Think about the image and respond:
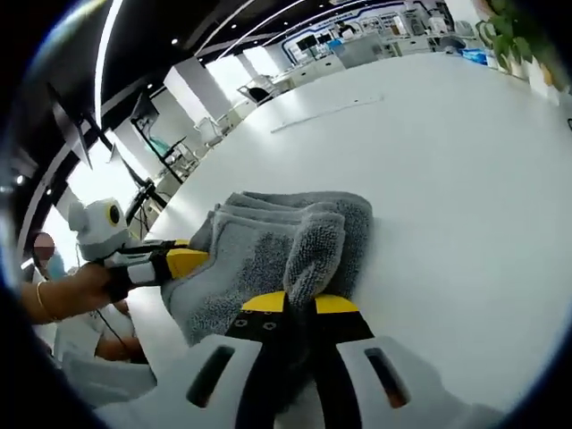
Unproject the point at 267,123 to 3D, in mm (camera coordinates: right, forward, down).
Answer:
(-92, 576, -283)

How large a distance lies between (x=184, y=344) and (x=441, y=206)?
30.2cm

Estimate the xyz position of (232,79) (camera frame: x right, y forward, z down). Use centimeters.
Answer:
(-187.9, 446.5, -390.7)

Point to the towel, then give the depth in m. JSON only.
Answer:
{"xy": [268, 245], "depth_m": 0.137}

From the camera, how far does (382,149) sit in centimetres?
20.8

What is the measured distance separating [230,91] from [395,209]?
19.018 feet

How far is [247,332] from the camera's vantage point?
6.8cm

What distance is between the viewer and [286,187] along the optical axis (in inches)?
10.05

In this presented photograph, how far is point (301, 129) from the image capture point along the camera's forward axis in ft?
1.253

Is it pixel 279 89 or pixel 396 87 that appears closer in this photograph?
pixel 396 87

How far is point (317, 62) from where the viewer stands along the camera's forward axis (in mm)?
2155

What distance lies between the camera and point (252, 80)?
91.34 inches

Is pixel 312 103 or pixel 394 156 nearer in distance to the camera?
pixel 394 156

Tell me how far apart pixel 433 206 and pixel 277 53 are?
7.475 meters

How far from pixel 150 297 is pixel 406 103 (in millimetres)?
594

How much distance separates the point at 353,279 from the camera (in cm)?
12.6

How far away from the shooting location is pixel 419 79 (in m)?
0.305
